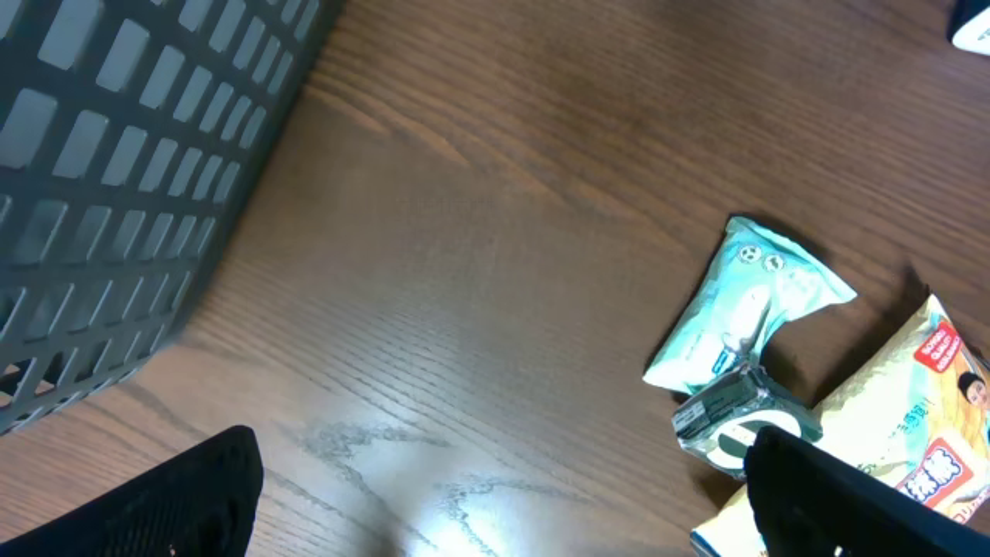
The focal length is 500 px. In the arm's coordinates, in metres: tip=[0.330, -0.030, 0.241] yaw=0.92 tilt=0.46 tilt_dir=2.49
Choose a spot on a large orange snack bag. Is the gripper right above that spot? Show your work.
Large orange snack bag: at (905, 410)
Going straight down, the gripper lands at: (496, 331)
Error right in the image ≈ 0.239 m
Error up in the image ≈ -0.039 m
Image right, in the arm's axes = (cos(yaw), sin(yaw)) = (cos(0.92), sin(0.92)) = (0.606, 0.796)
Image up, in the arm's axes = (-sin(yaw), cos(yaw)) = (-0.796, 0.606)
Move = error right · image right + error up · image up = 0.239 · (0.606, 0.796) + (-0.039) · (-0.796, 0.606) = (0.176, 0.167) m
Target = tip + move = (0.330, -0.030) + (0.176, 0.167) = (0.506, 0.137) m
Length of the move = √(0.176² + 0.167²) = 0.243 m
Lined up (within 0.02 m)? 0.243 ≥ 0.02, so no
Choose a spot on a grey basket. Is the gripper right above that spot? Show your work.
Grey basket: at (149, 84)
Going straight down, the gripper lands at: (496, 331)
Error right in the image ≈ -0.134 m
Error up in the image ≈ 0.109 m
Image right, in the arm's axes = (cos(yaw), sin(yaw)) = (cos(0.92), sin(0.92)) = (0.606, 0.796)
Image up, in the arm's axes = (-sin(yaw), cos(yaw)) = (-0.796, 0.606)
Move = error right · image right + error up · image up = -0.134 · (0.606, 0.796) + 0.109 · (-0.796, 0.606) = (-0.168, -0.041) m
Target = tip + move = (0.330, -0.030) + (-0.168, -0.041) = (0.162, -0.071) m
Length of the move = √((-0.168)² + (-0.041)²) = 0.173 m
Lined up (within 0.02 m)? 0.173 ≥ 0.02, so no
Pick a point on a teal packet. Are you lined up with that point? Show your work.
Teal packet: at (768, 285)
Going straight down, the gripper lands at: (496, 331)
Error right in the image ≈ 0.168 m
Error up in the image ≈ 0.034 m
Image right, in the arm's axes = (cos(yaw), sin(yaw)) = (cos(0.92), sin(0.92)) = (0.606, 0.796)
Image up, in the arm's axes = (-sin(yaw), cos(yaw)) = (-0.796, 0.606)
Move = error right · image right + error up · image up = 0.168 · (0.606, 0.796) + 0.034 · (-0.796, 0.606) = (0.075, 0.154) m
Target = tip + move = (0.330, -0.030) + (0.075, 0.154) = (0.405, 0.124) m
Length of the move = √(0.075² + 0.154²) = 0.171 m
Lined up (within 0.02 m)? 0.171 ≥ 0.02, so no
